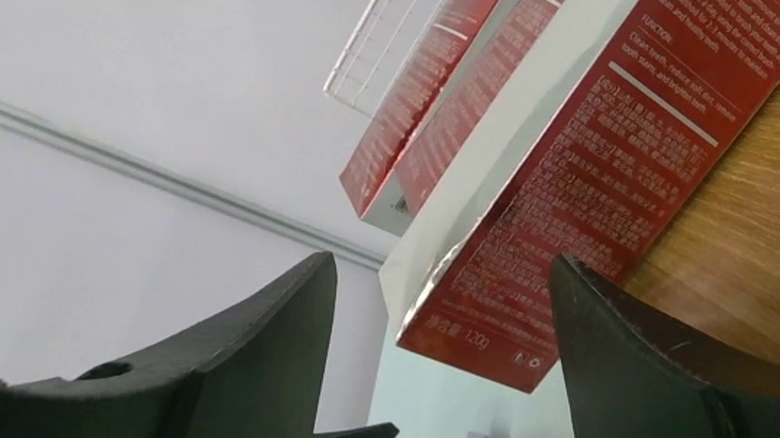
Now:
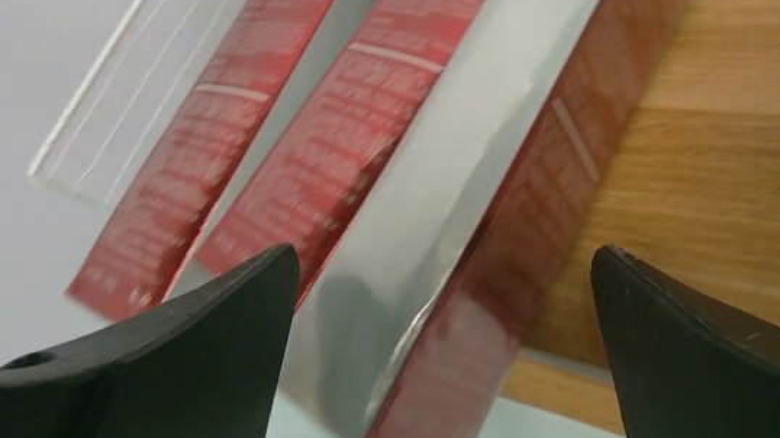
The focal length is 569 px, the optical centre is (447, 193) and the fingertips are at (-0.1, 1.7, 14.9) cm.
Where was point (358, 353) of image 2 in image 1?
[421, 268]
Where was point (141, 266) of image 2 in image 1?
[371, 167]
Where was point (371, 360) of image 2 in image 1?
[423, 276]
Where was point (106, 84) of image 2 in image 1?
[373, 24]
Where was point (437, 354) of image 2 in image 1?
[480, 285]
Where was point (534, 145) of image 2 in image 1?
[581, 110]
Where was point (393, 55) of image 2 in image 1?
[551, 1]
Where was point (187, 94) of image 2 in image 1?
[429, 28]
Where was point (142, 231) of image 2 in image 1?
[377, 140]
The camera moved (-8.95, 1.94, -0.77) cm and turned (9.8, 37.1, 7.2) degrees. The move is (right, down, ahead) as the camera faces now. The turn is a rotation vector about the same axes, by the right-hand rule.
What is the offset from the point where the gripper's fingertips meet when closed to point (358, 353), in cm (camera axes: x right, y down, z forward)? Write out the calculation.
Match in image 1: (421, 268)
Lens distortion: small
With the camera's turn undone = (421, 268) rotated by (-9.8, -37.1, -7.2) degrees = (-15, 446)
Parallax in x = -15 - 358 = -373 px
Pixels from centre = -15 - 447 = -462 px
Depth = (focal length * move right - pixels from centre * move ahead) / parallax = (569 * (-8.95) - (-462) * (-0.77)) / (-373) = (-5092.55 - 355.74) / (-373) = -5448.29 / (-373) = 14.6 cm
Right of the camera = (x - centre x) * depth / focal length = (358 - 447) * 14.6 / 569 = -2.3 cm
Down from the camera = (y - centre y) * depth / focal length = (353 - 193) * 14.6 / 569 = 4.1 cm
From the fingertips = (right, down, depth) - fingertips = (-2.3, 4.1, 14.6) - (-0.1, 1.7, 14.9) = (-2.2, 2.4, -0.3) cm
Would the fingertips close on that exact spot? maybe
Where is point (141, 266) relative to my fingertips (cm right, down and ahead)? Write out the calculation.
Match in image 1: (371, 167)
Lens distortion: small
With the camera's turn undone = (371, 167) rotated by (-9.8, -37.1, -7.2) degrees = (-117, 322)
Parallax in x = -117 - 141 = -258 px
Pixels from centre = -117 - 447 = -564 px
Depth = (focal length * move right - pixels from centre * move ahead) / parallax = (569 * (-8.95) - (-564) * (-0.77)) / (-258) = (-5092.55 - 434.28) / (-258) = -5526.83 / (-258) = 21.4 cm
Right of the camera = (x - centre x) * depth / focal length = (141 - 447) * 21.4 / 569 = -11.5 cm
Down from the camera = (y - centre y) * depth / focal length = (266 - 193) * 21.4 / 569 = 2.7 cm
From the fingertips = (right, down, depth) - fingertips = (-11.5, 2.7, 21.4) - (-0.1, 1.7, 14.9) = (-11.4, 1.0, 6.5) cm
Would the fingertips close on that exact spot? no
